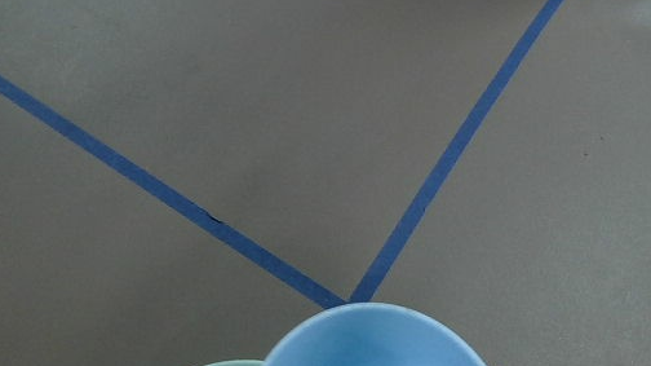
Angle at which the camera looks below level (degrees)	57°
